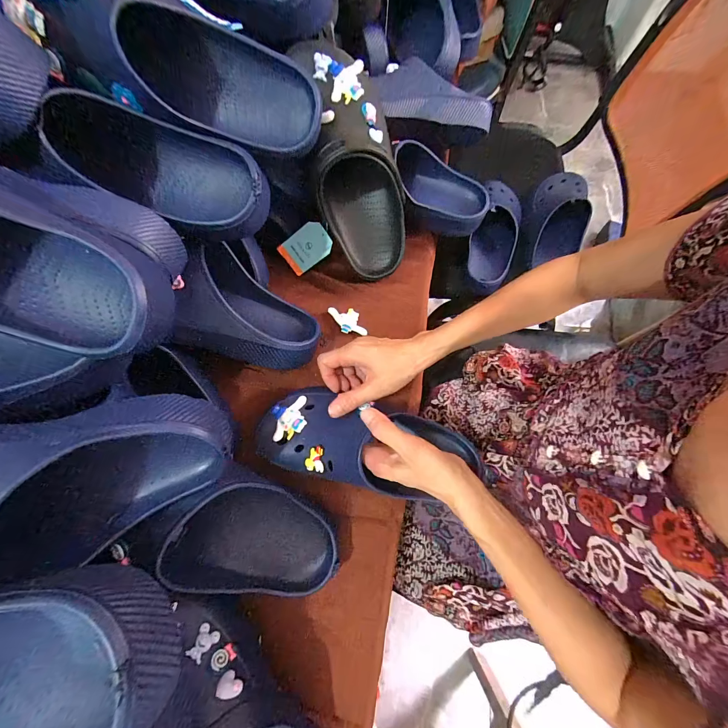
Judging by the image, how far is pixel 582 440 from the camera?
30.2 cm

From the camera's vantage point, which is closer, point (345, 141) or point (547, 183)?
point (345, 141)

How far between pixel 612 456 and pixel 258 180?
392 mm

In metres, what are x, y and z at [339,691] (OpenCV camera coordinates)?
(-0.026, 0.345, 0.344)

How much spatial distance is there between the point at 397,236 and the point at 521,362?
27.5 cm

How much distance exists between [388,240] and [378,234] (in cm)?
1.7

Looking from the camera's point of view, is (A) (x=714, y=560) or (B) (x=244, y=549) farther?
(B) (x=244, y=549)

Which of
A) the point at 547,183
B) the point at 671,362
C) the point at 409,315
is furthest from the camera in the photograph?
the point at 547,183

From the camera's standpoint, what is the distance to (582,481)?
0.27m

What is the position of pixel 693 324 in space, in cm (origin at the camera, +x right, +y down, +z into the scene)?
(22.6, -2.7, 22.4)

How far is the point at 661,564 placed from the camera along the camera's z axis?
19.3 cm

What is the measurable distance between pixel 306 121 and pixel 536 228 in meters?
0.52

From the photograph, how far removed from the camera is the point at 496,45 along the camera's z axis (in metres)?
0.87

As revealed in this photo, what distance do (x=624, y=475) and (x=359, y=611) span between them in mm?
302

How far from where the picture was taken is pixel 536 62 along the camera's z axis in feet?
4.81

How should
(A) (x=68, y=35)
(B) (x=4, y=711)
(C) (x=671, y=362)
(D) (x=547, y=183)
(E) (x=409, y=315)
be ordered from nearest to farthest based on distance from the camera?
1. (B) (x=4, y=711)
2. (C) (x=671, y=362)
3. (A) (x=68, y=35)
4. (E) (x=409, y=315)
5. (D) (x=547, y=183)

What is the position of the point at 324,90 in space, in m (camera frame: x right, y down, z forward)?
(-0.046, -0.313, 0.375)

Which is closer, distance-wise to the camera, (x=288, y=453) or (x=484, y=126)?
(x=288, y=453)

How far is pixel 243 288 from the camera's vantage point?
1.403ft

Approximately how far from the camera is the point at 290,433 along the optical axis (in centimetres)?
36.8

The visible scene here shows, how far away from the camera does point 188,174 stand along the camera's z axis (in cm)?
33.5

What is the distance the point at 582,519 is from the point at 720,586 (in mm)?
90

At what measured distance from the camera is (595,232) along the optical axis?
131.3 cm
